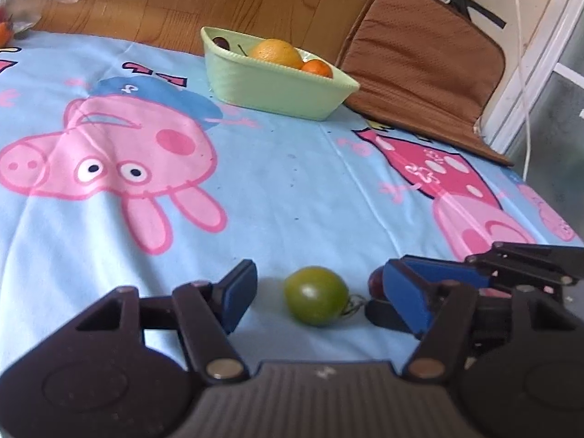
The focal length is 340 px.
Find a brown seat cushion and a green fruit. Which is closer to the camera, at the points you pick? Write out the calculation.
Brown seat cushion: at (427, 71), depth: about 61.3 cm
Green fruit: at (315, 292), depth: about 14.6 cm
Comparison: 14.6 < 61.3
Answer: green fruit
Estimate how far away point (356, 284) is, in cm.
19.4
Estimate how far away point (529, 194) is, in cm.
51.5
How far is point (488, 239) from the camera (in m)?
0.308
